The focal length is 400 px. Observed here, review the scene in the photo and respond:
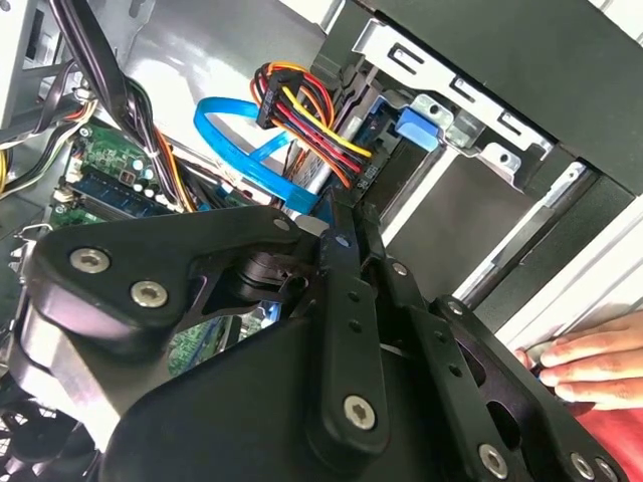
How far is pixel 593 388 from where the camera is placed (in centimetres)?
36.7

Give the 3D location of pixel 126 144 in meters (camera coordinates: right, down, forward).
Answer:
(-0.146, -0.071, 0.299)

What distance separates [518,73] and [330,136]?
0.069m

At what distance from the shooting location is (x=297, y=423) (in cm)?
6.7

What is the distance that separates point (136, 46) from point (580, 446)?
1.070 ft

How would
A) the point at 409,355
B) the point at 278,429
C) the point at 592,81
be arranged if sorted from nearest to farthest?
the point at 278,429, the point at 409,355, the point at 592,81

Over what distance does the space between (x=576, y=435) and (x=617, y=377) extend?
0.348 metres

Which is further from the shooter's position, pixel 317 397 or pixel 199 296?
pixel 199 296

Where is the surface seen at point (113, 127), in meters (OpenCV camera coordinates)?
(-0.159, -0.085, 0.302)

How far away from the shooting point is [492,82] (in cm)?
13.1

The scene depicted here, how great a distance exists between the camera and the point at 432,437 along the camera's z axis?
7.5cm

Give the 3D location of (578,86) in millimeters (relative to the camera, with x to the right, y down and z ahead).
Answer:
(87, -51, 132)

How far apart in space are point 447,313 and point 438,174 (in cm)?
6.8

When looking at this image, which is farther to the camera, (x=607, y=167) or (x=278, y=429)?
(x=607, y=167)

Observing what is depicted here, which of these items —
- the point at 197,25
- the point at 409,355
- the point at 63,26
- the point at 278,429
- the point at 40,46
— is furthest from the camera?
the point at 197,25

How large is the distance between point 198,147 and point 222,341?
0.515ft

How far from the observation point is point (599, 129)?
0.456 feet

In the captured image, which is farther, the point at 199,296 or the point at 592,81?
the point at 592,81

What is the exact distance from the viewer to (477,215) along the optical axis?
0.220 m

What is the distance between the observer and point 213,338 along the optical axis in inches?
13.77

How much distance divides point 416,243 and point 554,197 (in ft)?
0.423

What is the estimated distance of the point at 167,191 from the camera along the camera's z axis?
26.5cm

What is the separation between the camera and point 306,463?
6.1 cm
